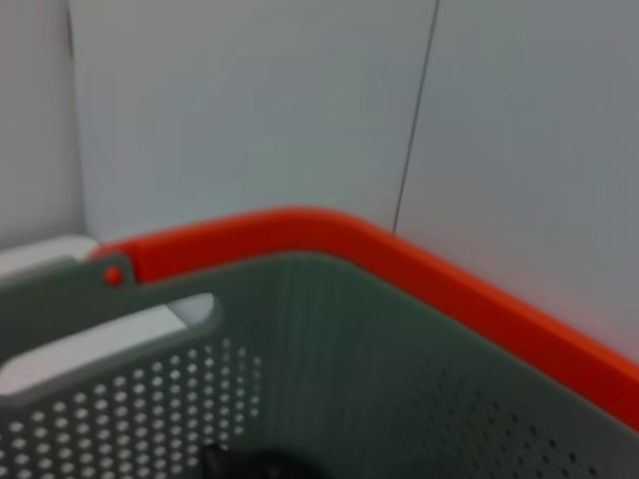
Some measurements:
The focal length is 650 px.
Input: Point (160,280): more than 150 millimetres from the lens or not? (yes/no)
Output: Yes.
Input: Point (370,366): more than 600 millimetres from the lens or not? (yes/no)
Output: No.
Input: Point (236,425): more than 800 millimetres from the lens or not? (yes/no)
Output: No.
